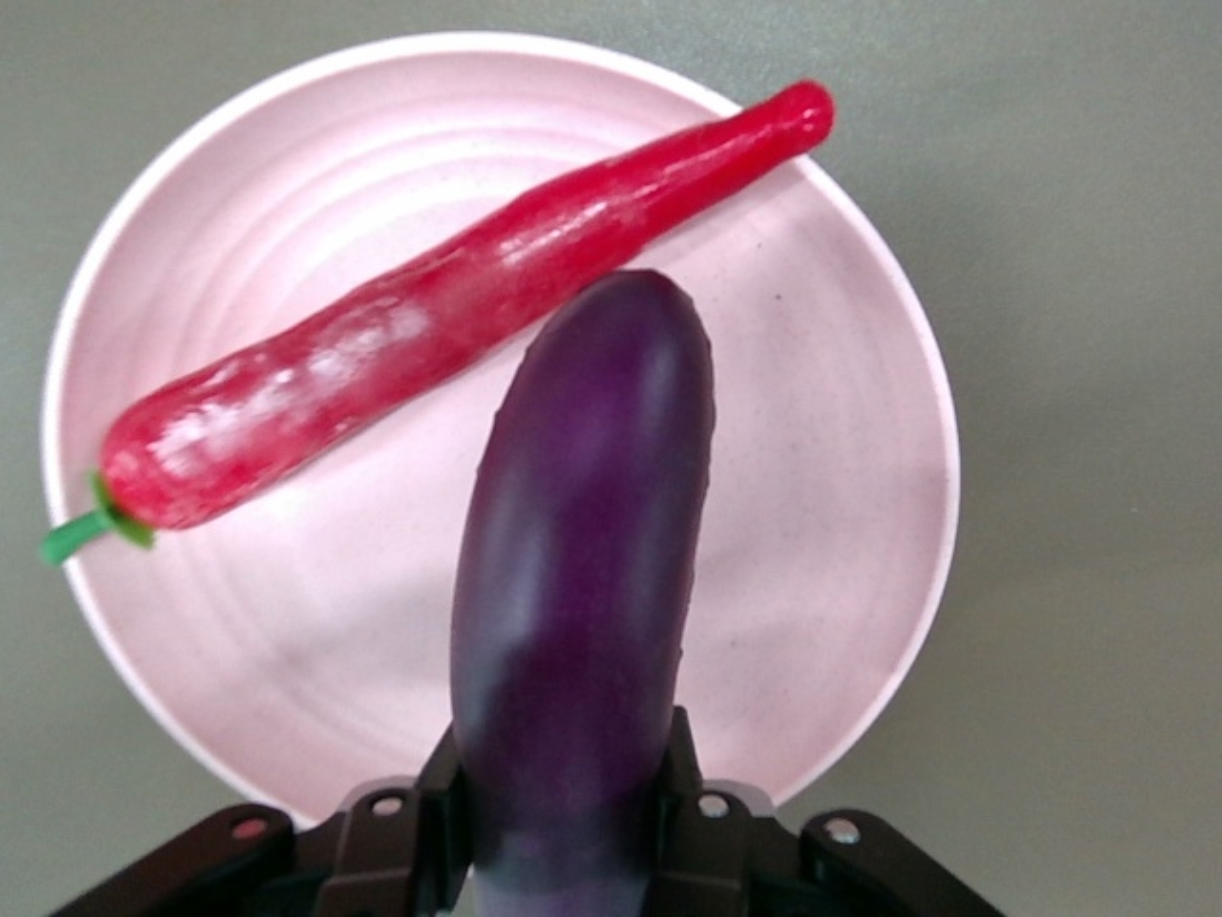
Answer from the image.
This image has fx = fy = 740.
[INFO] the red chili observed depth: 0.15 meters
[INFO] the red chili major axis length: 0.17 meters
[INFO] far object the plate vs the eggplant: The plate
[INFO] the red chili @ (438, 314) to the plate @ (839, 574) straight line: 0.11 meters
